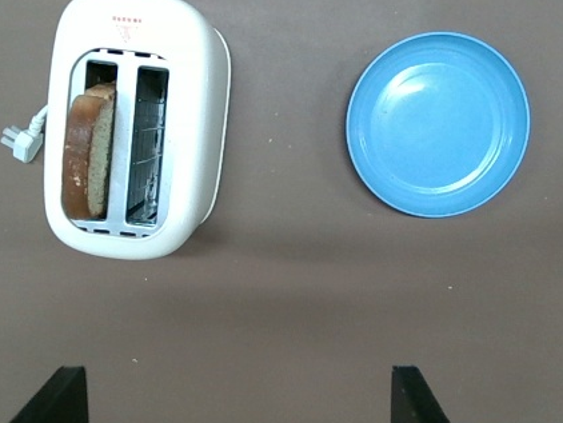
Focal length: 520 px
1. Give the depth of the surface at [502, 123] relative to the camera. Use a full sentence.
The photo places the surface at [502, 123] at a depth of 561 mm.
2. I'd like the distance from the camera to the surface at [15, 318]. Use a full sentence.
The camera sees the surface at [15, 318] at a depth of 603 mm.
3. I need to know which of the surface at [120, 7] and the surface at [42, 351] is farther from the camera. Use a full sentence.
Comparing the surface at [42, 351] and the surface at [120, 7], the more distant object is the surface at [42, 351].
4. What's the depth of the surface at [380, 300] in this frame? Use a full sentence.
In camera coordinates, the surface at [380, 300] has a depth of 608 mm.
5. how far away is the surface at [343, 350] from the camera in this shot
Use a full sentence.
Relative to the camera, the surface at [343, 350] sits at a depth of 618 mm.
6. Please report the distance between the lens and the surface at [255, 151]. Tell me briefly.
The surface at [255, 151] sits 574 mm from the camera.
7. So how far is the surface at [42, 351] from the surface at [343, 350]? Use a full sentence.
The surface at [42, 351] and the surface at [343, 350] sit about 355 mm from each other.
